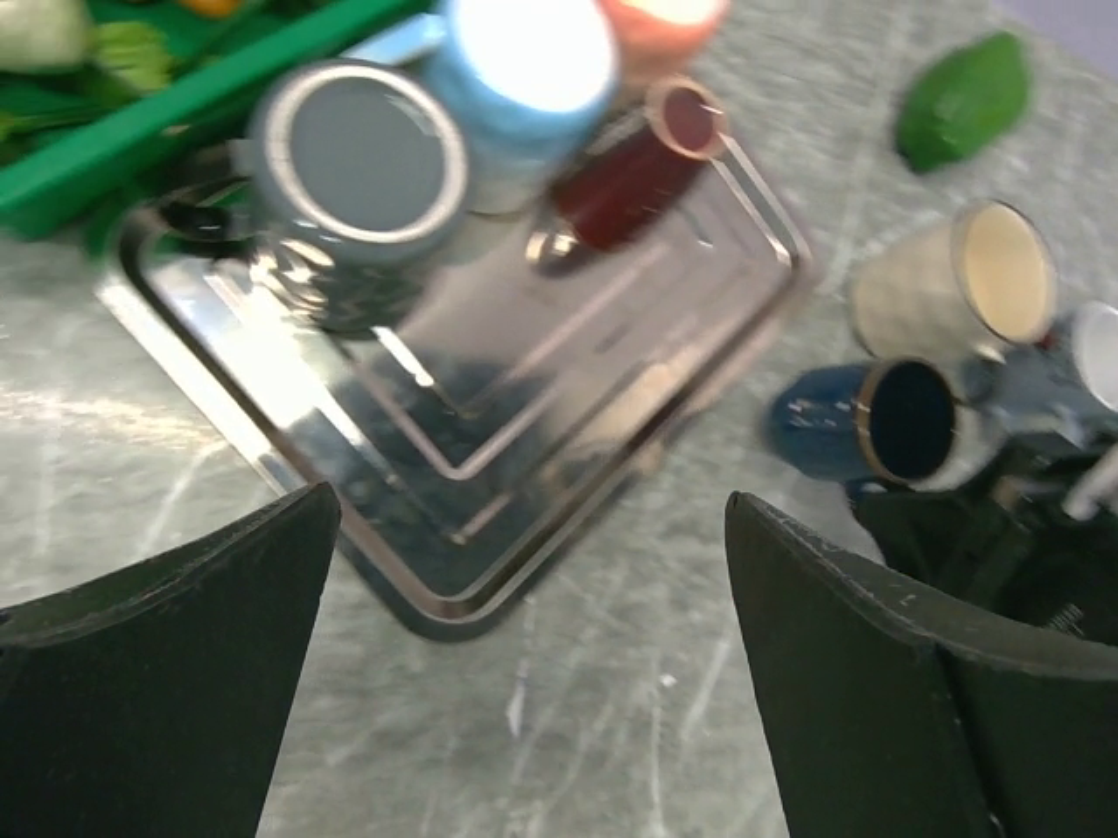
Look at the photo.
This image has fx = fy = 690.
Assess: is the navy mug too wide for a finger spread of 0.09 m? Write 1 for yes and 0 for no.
0
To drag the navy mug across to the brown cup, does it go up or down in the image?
up
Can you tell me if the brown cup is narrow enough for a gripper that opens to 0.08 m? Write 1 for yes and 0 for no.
1
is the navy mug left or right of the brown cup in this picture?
right
